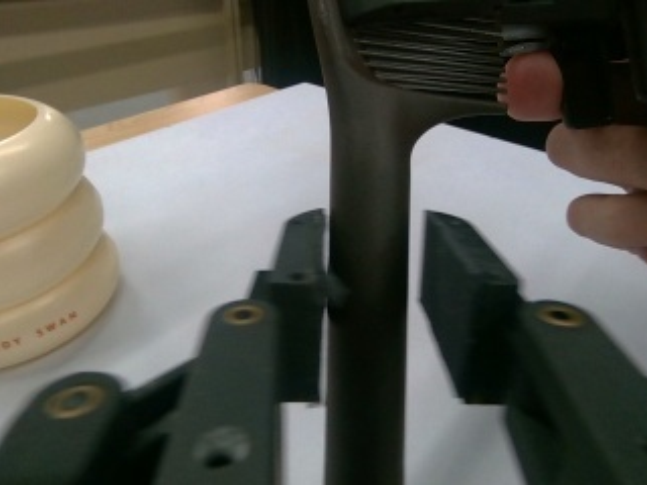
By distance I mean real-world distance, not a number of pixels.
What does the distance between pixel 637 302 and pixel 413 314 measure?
12.8 cm

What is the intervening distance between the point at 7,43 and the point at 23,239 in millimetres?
1409

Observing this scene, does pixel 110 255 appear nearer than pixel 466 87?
No

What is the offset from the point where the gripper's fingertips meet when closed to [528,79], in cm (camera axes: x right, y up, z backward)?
(4.6, 5.2, -0.8)

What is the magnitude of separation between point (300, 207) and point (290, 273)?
0.241 metres

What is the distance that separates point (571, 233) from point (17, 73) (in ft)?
4.936

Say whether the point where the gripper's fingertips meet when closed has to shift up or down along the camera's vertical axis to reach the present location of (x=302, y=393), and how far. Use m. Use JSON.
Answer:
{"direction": "down", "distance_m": 0.020}

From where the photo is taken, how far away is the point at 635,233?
0.142 metres

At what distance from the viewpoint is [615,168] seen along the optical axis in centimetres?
13.7

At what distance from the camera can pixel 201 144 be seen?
39.7 centimetres

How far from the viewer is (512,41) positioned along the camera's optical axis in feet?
0.398

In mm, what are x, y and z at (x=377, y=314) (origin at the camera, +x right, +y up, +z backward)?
(11, -15, -89)

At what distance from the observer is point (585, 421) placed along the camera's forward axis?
0.050 meters

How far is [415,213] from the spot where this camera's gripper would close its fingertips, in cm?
20.9

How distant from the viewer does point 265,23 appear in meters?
1.398

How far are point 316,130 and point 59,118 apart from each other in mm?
263

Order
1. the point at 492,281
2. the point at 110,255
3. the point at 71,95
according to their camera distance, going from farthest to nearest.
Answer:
the point at 71,95 > the point at 110,255 > the point at 492,281

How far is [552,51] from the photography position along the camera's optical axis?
13.0 centimetres

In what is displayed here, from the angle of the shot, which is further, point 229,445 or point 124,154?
point 124,154

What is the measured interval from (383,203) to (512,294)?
3.1cm

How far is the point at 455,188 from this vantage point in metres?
0.338

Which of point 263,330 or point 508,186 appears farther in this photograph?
point 508,186

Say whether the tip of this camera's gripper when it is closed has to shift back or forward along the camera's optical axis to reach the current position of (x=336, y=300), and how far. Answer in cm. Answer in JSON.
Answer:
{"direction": "back", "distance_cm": 2.2}

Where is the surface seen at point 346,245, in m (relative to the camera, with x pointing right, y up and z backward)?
(0.005, -0.001, -0.092)

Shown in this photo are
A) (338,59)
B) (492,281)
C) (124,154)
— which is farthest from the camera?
(124,154)

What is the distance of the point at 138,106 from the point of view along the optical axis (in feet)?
5.070

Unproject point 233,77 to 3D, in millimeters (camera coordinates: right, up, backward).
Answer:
(-365, 671, -1780)
